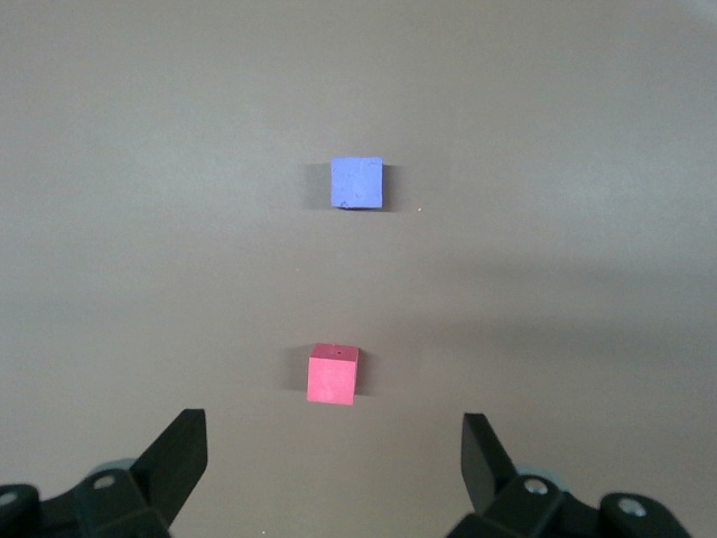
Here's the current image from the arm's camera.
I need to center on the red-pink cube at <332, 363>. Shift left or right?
Left
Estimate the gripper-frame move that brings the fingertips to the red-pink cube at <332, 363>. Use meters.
0.028m left, 0.086m down and 0.382m forward
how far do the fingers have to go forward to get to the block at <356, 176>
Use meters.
0.371m
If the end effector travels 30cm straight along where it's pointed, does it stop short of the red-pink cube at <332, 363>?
Yes
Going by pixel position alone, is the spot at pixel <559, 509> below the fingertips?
Yes
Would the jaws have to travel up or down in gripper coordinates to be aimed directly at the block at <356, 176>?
Up
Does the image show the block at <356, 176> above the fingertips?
Yes
